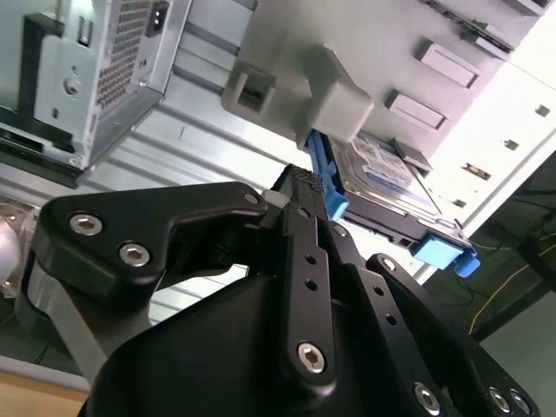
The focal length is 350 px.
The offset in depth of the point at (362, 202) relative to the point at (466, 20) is -0.058 m.
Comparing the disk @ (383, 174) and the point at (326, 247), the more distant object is the disk @ (383, 174).
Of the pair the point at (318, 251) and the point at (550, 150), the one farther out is the point at (550, 150).
